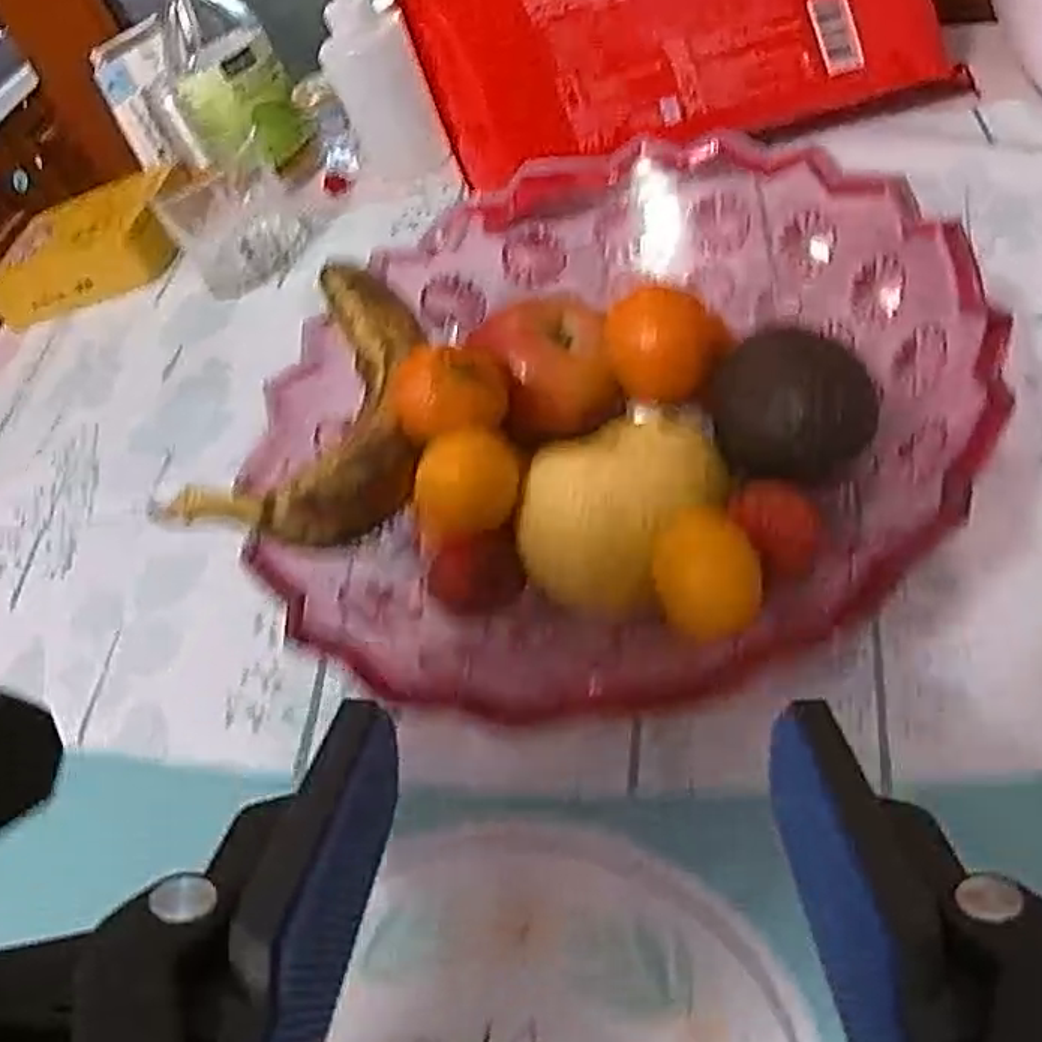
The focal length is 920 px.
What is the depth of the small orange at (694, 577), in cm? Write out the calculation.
True size ≈ 3.1 cm
Endpoints: (655, 593), (754, 553)
Apparent size = √((754 − 655)² + (593 − 553)²) = 107 px
Depth = focal length × true size / apparent size = 920 × 3.1 / 107 = 26.7 cm
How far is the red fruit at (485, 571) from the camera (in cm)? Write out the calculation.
True size ≈ 3.1 cm
Endpoints: (427, 586), (518, 564)
Apparent size = √((518 − 427)² + (586 − 564)²) = 94 px
Depth = focal length × true size / apparent size = 920 × 3.1 / 94 = 30.3 cm
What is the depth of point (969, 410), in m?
0.257
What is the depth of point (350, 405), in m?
0.370
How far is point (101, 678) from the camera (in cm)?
37.9
